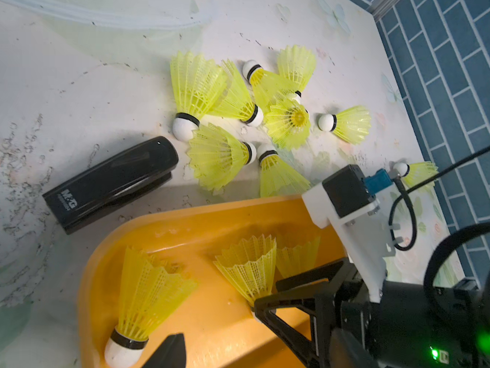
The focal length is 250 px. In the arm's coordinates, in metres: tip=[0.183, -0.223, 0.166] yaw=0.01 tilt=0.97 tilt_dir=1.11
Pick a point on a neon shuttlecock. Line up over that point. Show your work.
Neon shuttlecock: at (198, 78)
Where the gripper would land: (171, 316)
Error right in the picture ≈ 0.000 m
Error up in the picture ≈ 0.210 m
Picture right, in the arm's axes = (cos(yaw), sin(yaw)) = (cos(0.01), sin(0.01)) = (1.000, 0.010)
Picture up, in the arm's axes = (-sin(yaw), cos(yaw)) = (-0.010, 1.000)
Move = error right · picture right + error up · picture up = 0.000 · (1.000, 0.010) + 0.210 · (-0.010, 1.000) = (-0.002, 0.210) m
Target = tip + move = (0.183, -0.223) + (-0.002, 0.210) = (0.181, -0.013) m
Length of the move = √((-0.002)² + 0.210²) = 0.210 m
Lined up to begin with (within 0.02 m)? 0.210 ≥ 0.02, so no
